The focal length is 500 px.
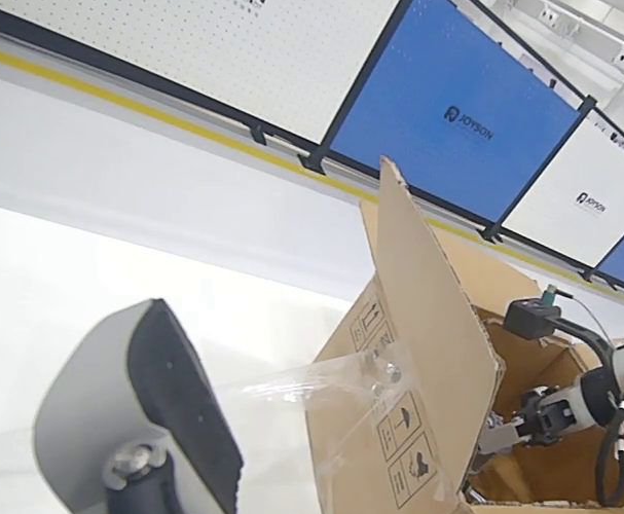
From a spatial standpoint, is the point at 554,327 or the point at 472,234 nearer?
the point at 554,327

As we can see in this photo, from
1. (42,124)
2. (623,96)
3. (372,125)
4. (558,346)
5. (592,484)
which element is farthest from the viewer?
(623,96)

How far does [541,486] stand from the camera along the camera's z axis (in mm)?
510

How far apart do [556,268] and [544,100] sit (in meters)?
1.373

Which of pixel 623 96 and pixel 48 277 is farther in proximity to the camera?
pixel 623 96

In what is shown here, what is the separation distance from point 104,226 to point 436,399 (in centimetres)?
150.0

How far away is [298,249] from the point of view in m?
2.032

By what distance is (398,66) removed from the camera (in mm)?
2489

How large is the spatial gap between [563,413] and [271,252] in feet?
5.141

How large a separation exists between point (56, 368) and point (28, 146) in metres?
1.534

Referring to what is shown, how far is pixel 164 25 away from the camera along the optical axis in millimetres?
2202

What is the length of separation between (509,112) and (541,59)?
12.68 inches

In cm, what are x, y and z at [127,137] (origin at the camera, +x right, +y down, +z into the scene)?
(-67.9, -44.4, 206.6)

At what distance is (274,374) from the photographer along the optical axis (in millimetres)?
519

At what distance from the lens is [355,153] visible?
2.747 meters

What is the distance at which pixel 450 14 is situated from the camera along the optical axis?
2.365m

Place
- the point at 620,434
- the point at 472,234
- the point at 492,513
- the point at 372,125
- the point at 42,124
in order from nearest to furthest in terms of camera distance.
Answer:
the point at 492,513, the point at 620,434, the point at 42,124, the point at 372,125, the point at 472,234

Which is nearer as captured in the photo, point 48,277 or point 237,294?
point 48,277

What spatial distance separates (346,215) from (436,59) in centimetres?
90.5

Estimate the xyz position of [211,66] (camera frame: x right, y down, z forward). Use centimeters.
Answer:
(-42.4, -81.8, 233.4)

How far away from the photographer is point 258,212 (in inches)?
83.11

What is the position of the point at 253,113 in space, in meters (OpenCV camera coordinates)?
(-0.266, -0.673, 2.500)

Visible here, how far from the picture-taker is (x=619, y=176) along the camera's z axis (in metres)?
3.154
